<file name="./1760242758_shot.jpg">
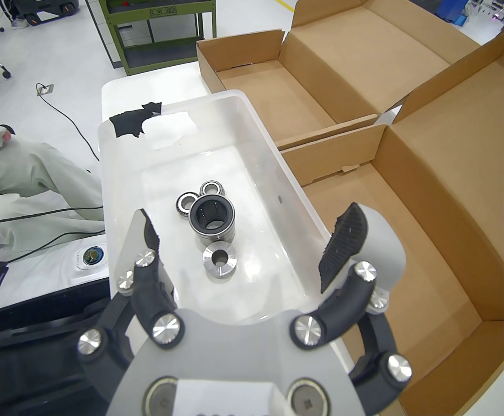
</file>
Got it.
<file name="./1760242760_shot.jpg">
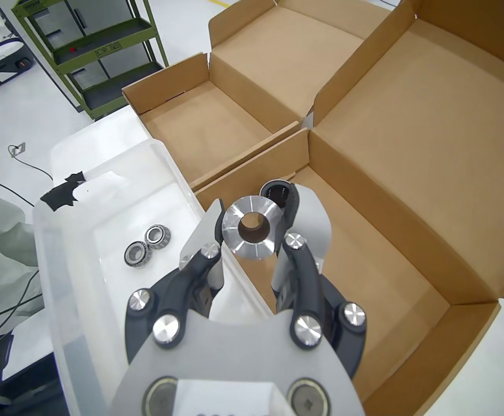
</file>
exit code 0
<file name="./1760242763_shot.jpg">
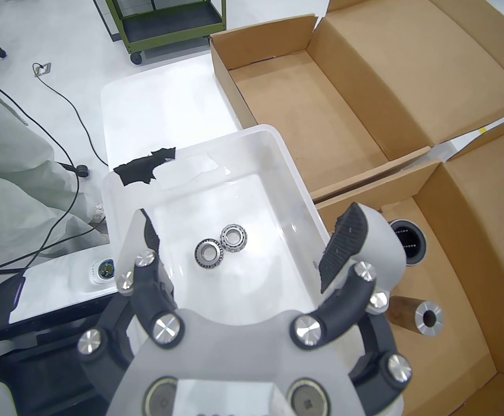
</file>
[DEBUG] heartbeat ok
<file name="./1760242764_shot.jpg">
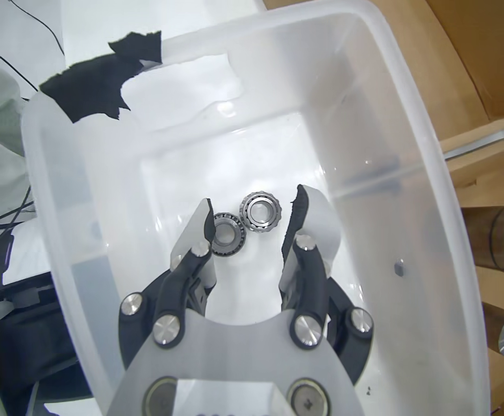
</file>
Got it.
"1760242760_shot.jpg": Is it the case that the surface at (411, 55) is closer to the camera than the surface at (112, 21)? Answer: yes
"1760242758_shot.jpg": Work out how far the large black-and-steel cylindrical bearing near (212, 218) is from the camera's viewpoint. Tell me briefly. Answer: That's 247 mm.
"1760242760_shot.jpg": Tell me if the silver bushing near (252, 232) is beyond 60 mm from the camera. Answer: yes
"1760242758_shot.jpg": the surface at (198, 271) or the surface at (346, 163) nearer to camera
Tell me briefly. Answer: The surface at (198, 271) is closest.
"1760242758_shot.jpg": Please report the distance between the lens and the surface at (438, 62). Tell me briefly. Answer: Close to 314 mm.
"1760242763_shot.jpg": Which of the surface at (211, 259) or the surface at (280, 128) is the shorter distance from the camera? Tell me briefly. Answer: The surface at (211, 259) is nearer.
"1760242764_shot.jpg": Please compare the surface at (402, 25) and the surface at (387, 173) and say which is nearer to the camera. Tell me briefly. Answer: Going with the surface at (387, 173).
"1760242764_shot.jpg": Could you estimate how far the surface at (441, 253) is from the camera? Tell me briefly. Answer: The surface at (441, 253) sits about 90 mm away.
